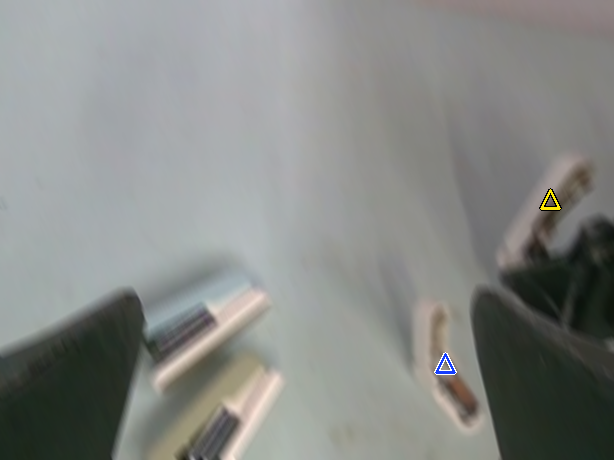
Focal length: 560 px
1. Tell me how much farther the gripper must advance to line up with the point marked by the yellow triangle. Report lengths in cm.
20.4 centimetres.
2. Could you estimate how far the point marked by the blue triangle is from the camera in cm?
About 43.1 centimetres from the camera.
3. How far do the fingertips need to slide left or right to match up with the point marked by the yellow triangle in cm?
Roughly 17.8 centimetres to the right for the point marked by the yellow triangle.
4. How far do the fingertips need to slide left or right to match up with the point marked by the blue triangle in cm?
It's 10.3 centimetres to the right.
